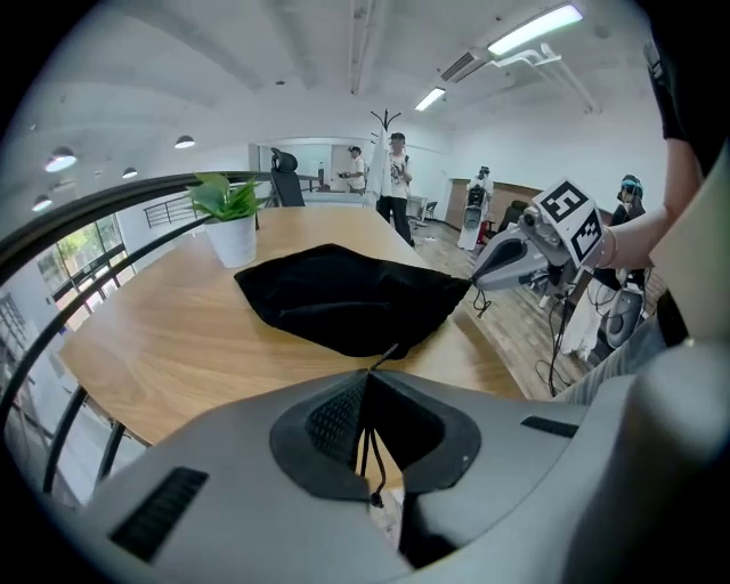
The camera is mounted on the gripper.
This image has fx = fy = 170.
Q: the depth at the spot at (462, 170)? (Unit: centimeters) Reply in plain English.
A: The spot at (462, 170) sits 373.2 centimeters from the camera.
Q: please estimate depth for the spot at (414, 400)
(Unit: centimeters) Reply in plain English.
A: The spot at (414, 400) appears at a camera distance of 6.8 centimeters.
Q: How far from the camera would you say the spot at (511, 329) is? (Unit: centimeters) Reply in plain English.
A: Relative to the camera, the spot at (511, 329) sits at a depth of 136.4 centimeters.
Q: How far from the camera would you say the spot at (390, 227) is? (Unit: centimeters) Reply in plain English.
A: In camera coordinates, the spot at (390, 227) has a depth of 67.1 centimeters.
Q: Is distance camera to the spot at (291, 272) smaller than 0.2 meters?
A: No
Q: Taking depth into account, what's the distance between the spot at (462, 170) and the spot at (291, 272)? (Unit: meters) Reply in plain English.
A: The actual distance between the spot at (462, 170) and the spot at (291, 272) is close to 5.397 meters.
